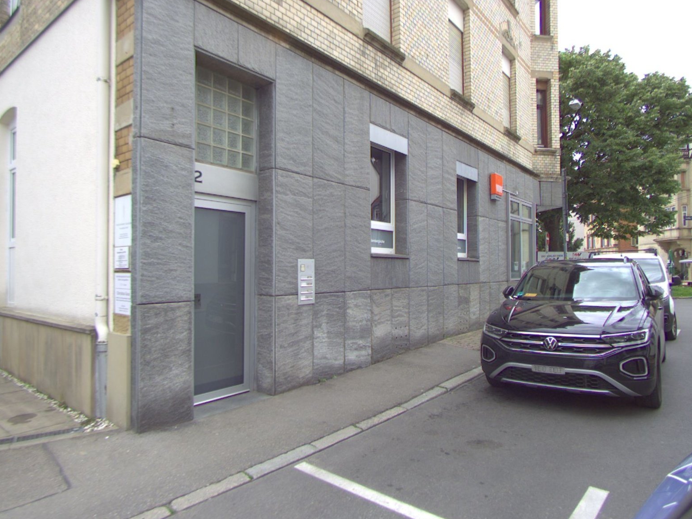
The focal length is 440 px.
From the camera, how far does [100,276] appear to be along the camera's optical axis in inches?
163

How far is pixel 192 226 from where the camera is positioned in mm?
4593

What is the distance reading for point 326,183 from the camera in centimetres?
573

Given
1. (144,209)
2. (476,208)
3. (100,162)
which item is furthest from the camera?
(476,208)

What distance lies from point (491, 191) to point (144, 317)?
8.52 m

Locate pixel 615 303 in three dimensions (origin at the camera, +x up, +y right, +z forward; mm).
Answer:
(-517, 3327, 5624)

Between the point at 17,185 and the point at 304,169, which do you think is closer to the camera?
the point at 304,169

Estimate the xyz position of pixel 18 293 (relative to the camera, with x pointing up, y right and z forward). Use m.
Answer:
(-0.46, -4.54, 5.93)

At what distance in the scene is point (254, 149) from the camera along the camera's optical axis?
5.30 meters

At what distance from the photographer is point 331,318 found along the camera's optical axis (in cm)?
582

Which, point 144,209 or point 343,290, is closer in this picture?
point 144,209

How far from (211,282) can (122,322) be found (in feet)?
3.32

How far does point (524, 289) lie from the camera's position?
6187 millimetres

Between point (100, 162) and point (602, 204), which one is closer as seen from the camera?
point (100, 162)

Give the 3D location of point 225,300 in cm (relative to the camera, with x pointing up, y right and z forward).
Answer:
(-46, -141, 511)

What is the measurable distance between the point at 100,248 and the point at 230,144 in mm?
1742

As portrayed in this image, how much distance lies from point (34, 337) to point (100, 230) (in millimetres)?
2021

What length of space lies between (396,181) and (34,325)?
18.5ft

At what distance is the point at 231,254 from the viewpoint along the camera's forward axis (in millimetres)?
5082

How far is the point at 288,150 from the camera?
5290 millimetres

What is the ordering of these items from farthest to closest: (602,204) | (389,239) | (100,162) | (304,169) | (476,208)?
(602,204) > (476,208) > (389,239) > (304,169) > (100,162)

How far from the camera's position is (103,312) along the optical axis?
415 cm

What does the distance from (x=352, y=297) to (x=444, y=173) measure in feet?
11.7
